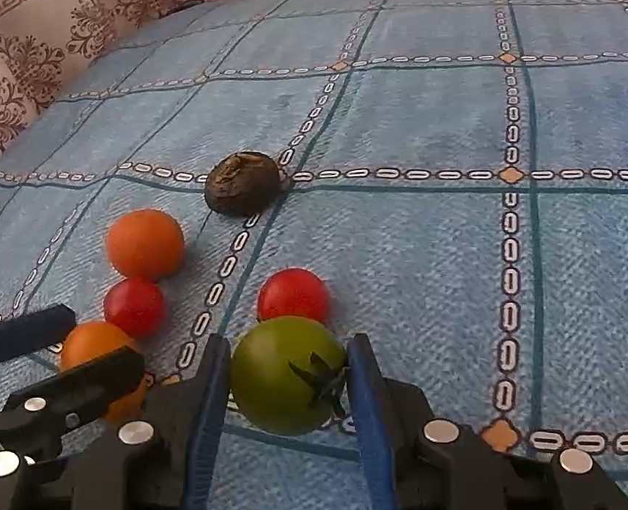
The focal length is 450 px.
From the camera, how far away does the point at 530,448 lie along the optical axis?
0.401 ft

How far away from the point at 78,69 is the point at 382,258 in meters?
0.556

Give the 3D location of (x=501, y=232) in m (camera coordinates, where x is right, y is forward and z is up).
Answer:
(0.081, 0.183, 0.009)

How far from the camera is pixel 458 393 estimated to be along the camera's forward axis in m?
0.143

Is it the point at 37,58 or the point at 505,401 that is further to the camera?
the point at 37,58

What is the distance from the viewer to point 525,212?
187 millimetres

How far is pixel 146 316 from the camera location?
186 millimetres

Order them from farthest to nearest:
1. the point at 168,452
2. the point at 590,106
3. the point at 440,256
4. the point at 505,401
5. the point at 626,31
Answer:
the point at 626,31
the point at 590,106
the point at 440,256
the point at 505,401
the point at 168,452

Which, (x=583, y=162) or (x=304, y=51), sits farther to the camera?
(x=304, y=51)

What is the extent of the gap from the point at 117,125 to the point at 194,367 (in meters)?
0.260

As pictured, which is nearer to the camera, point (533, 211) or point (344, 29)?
point (533, 211)

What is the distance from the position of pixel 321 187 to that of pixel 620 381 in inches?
6.60

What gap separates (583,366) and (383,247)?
9.9 centimetres

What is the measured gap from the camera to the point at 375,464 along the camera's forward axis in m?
0.078

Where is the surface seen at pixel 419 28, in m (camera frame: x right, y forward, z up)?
(0.091, 0.337, 0.188)

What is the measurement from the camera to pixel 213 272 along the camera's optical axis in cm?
21.2

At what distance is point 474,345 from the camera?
0.505 feet

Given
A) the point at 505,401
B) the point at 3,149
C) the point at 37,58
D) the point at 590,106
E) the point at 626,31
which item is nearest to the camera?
the point at 505,401

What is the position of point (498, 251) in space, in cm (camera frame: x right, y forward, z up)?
(7.7, 17.7, 0.1)

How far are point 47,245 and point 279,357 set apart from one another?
0.700ft

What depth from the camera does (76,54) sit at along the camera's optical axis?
1.698 ft

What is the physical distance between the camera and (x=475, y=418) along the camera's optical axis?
134 mm

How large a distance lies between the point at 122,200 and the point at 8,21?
17.36 inches
